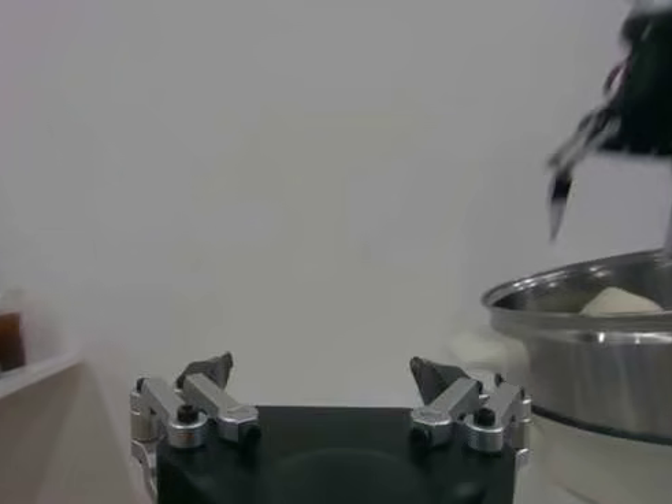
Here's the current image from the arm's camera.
> How much distance separates the camera from the steamer wall at (x=632, y=363)? [m] Tell me briefly.
It's roughly 0.263 meters from the lens.
> Distance from the steamer wall at (x=632, y=363) to the surface at (x=362, y=363)? [m] Tell me briefly.
approx 0.481 meters
> From where this photo was taken, how far away is the surface at (x=28, y=480)? [m] Tell me briefly.
Looks like 0.738 meters.
> Give the depth of the surface at (x=336, y=374) relative to the camera. [m] Tell me briefly.
The depth is 0.714 meters.
> Depth order question: does the surface at (x=362, y=363) come after the surface at (x=641, y=343) going away from the camera? Answer yes or no.
Yes
> Estimate depth: the surface at (x=252, y=271). [m] Tell me briefly.
The depth is 0.710 meters.
> Depth reading at the surface at (x=617, y=175)? [m] Tell me briefly.
Maybe 0.690 meters.
> Give me the direct distance from the surface at (x=336, y=374) to the surface at (x=641, y=343). [m] Tell me briefly.
I'd say 0.507 meters.
